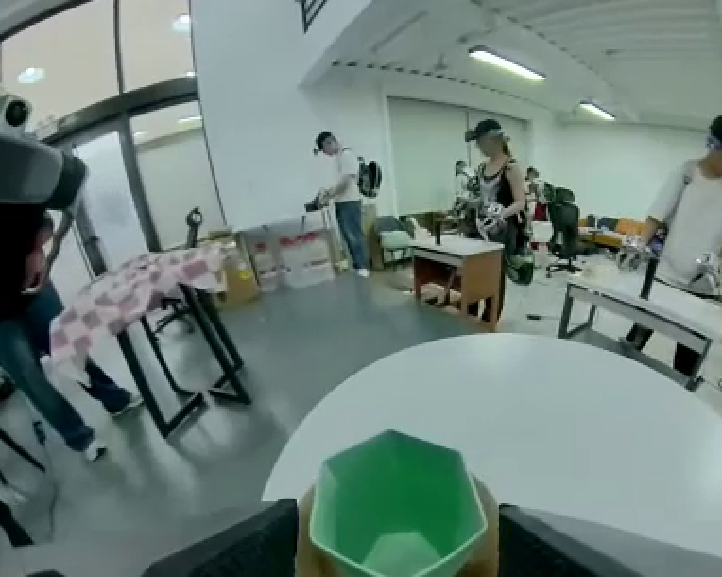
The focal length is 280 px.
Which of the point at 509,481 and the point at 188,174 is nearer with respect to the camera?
the point at 509,481

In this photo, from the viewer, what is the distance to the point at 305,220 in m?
3.433

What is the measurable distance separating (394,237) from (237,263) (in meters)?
2.081

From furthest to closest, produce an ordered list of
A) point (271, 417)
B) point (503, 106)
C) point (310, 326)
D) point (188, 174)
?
1. point (503, 106)
2. point (188, 174)
3. point (310, 326)
4. point (271, 417)

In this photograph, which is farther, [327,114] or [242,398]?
[327,114]

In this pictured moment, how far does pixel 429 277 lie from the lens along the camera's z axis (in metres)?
2.341

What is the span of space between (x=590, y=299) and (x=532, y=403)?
1.194m

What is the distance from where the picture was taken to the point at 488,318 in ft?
7.027

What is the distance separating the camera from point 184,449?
111.4cm

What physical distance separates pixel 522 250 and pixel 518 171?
2.053ft

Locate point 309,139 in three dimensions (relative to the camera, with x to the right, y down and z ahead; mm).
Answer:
(-675, -1930, 3636)

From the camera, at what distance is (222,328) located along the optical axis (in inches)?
61.94

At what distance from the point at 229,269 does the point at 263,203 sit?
1.119 m

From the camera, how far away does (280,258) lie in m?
3.260

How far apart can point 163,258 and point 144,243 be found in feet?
9.445

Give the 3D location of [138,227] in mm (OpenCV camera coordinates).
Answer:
(-2743, -879, 3205)

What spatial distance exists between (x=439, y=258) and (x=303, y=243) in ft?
5.487

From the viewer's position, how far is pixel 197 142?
129.98 inches

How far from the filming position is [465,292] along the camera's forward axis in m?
1.872

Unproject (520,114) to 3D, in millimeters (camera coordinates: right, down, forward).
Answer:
(2788, -3372, 4650)

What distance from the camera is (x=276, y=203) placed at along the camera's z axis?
366.9cm

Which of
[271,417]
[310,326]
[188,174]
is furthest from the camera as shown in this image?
[188,174]

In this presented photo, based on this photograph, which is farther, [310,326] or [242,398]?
[310,326]
